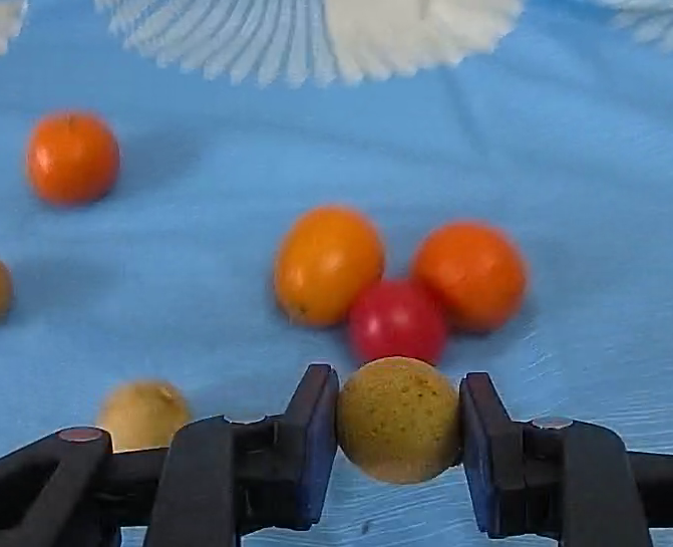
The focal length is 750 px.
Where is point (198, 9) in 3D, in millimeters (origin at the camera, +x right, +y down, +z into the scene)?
(-81, -150, 408)

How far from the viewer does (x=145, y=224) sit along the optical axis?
0.274m

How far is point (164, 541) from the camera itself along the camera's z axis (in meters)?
0.072

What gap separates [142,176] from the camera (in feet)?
0.971

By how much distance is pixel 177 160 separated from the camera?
30.4 cm

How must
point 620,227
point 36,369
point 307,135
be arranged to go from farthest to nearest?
1. point 307,135
2. point 620,227
3. point 36,369

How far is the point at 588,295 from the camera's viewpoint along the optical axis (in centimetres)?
24.5

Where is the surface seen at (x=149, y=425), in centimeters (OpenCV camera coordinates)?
(-4.9, 4.0, 18.9)

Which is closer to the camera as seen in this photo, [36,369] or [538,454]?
[538,454]

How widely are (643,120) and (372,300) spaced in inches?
7.30

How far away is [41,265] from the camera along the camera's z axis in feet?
0.845

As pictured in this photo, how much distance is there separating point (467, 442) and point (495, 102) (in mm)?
250

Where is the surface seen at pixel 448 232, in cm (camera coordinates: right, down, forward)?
(3.5, -1.3, 23.5)

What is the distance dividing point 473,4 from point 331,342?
0.256 m

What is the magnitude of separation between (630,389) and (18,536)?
0.189 meters

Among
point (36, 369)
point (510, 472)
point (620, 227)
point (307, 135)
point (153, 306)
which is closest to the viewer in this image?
point (510, 472)

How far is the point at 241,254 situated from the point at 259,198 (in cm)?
3.1

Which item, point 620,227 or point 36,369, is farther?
point 620,227

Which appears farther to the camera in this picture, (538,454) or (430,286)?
(430,286)

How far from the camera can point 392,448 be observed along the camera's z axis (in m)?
0.120

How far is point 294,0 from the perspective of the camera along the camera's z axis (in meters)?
0.413

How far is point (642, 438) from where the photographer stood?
20.0 centimetres

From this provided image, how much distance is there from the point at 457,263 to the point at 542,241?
56 mm
